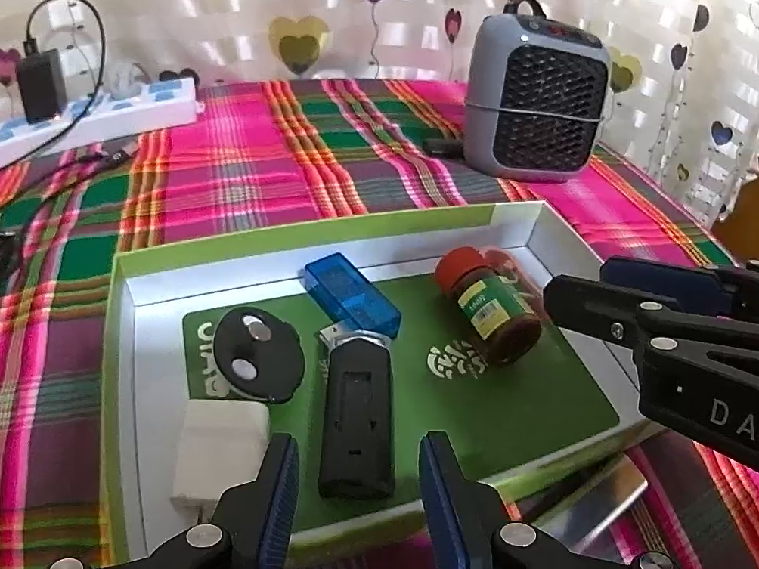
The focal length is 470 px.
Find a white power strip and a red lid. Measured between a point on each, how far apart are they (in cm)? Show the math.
White power strip: at (164, 103), depth ~ 36.2 cm
Red lid: at (462, 261), depth ~ 22.1 cm
Gap across the image ~ 28.0 cm
Depth gap = 36.2 - 22.1 = 14.1 cm
Straight-line distance = sqrt(gap across the image**2 + depth gap**2) = sqrt(28.0**2 + 14.1**2) = 31.3 cm
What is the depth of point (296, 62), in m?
0.47
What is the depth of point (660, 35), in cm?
49.0
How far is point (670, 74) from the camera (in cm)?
53.1
